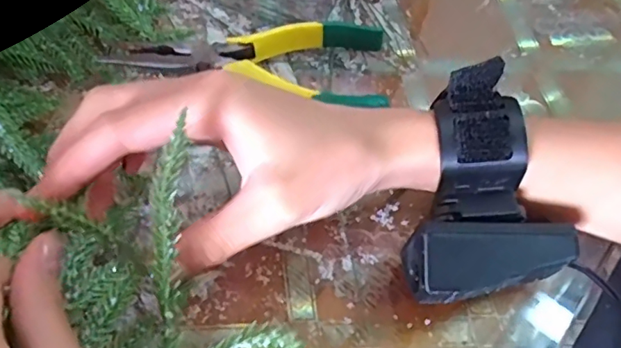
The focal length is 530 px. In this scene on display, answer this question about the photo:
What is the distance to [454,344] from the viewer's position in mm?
236

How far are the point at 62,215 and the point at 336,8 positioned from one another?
0.769 ft

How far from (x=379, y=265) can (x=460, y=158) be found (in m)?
0.071

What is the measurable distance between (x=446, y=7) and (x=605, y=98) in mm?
115

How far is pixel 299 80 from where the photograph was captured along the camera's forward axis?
0.308m

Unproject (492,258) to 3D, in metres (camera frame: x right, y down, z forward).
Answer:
(0.076, 0.036, 0.220)

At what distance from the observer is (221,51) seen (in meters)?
0.298

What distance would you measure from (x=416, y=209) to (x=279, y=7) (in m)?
0.164

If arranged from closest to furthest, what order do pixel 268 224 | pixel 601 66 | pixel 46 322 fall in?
pixel 46 322, pixel 268 224, pixel 601 66

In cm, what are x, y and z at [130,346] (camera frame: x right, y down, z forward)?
(-7.5, 7.2, 22.0)

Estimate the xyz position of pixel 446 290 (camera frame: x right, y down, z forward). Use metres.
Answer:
(0.055, 0.047, 0.214)

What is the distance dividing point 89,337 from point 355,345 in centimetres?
11.2

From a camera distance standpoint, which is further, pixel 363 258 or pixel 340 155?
pixel 363 258

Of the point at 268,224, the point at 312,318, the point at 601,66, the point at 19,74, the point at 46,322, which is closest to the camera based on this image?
the point at 46,322

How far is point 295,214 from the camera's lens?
0.189m

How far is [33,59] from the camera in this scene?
297mm

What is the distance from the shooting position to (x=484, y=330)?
241mm

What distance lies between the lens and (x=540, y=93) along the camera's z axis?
320 millimetres

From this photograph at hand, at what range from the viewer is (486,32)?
1.130 ft

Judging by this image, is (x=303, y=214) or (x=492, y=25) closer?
(x=303, y=214)

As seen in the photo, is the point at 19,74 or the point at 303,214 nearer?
the point at 303,214

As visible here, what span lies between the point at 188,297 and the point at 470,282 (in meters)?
0.122

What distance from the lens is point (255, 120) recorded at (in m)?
0.186
